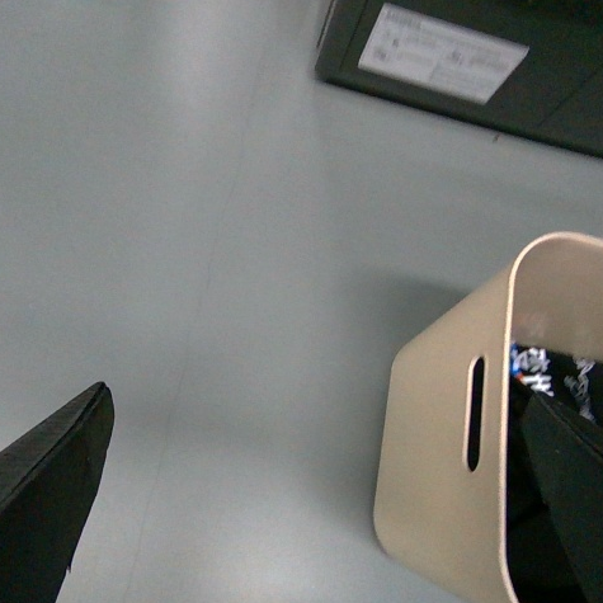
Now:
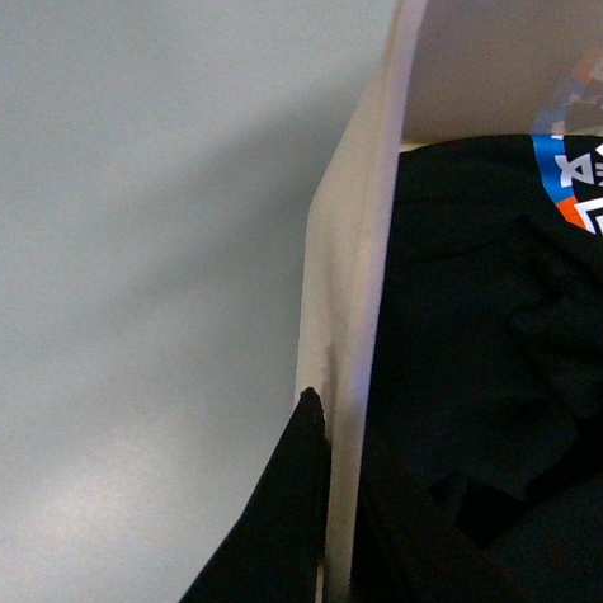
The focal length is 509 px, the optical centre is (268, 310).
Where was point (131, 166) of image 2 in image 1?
[287, 293]
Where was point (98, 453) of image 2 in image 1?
[248, 467]
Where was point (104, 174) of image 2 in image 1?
[271, 295]
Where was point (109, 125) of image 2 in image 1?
[277, 268]
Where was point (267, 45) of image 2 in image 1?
[368, 242]
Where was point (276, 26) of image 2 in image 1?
[373, 233]
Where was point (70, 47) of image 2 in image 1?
[259, 224]
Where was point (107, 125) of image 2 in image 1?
[275, 268]
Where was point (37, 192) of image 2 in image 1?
[230, 298]
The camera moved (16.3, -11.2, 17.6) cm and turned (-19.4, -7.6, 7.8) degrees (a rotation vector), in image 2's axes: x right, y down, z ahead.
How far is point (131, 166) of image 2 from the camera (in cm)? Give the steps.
In image 1: (287, 293)
Lens distortion: small
Corrected for the turn = (287, 293) rotated by (19.4, 7.6, -7.8) degrees = (345, 102)
Shift in x = 345 − 131 = 214 px
Pixels from centre = 345 − 268 = 77 px
Depth = (focal length × move right − pixels from centre × move ahead) ÷ shift = (509 × 16.3 − 77 × 17.6) ÷ 214 = (8296.7 − 1355.2) ÷ 214 = 6941.5 ÷ 214 = 32.4 cm
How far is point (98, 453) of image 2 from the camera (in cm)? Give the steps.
In image 1: (248, 467)
Lens distortion: small
Corrected for the turn = (248, 467) rotated by (19.4, 7.6, -7.8) degrees = (325, 287)
Shift in x = 325 − 98 = 227 px
Pixels from centre = 325 − 268 = 57 px
Depth = (focal length × move right − pixels from centre × move ahead) ÷ shift = (509 × 16.3 − 57 × 17.6) ÷ 227 = (8296.7 − 1003.2) ÷ 227 = 7293.5 ÷ 227 = 32.1 cm
